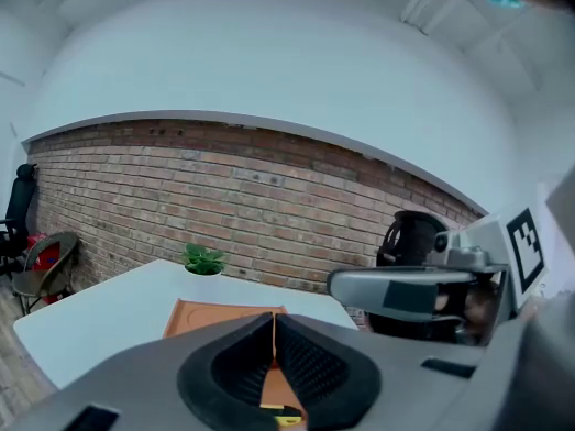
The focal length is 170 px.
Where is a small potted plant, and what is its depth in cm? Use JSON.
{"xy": [201, 260], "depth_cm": 42.9}
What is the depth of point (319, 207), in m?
0.793
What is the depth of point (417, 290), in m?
0.086
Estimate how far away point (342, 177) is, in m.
0.780
